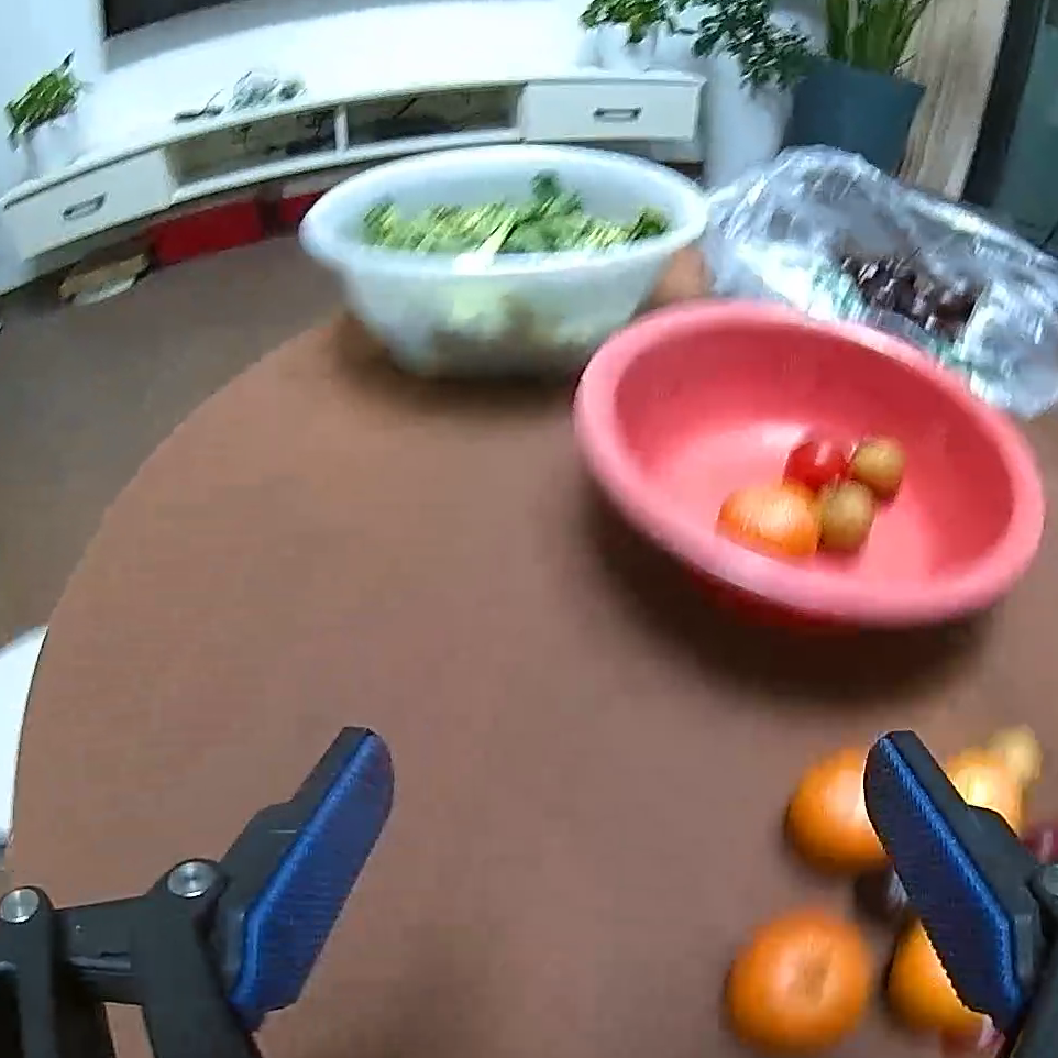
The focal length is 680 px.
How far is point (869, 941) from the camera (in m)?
0.18
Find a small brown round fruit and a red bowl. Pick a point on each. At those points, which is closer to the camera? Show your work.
Small brown round fruit: at (846, 509), depth ~ 27.6 cm
Red bowl: at (693, 405), depth ~ 31.8 cm
Depths: 27.6 < 31.8
Answer: small brown round fruit
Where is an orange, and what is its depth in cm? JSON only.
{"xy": [803, 976], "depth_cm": 14.7}
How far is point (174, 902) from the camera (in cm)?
6.3
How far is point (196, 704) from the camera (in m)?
0.21
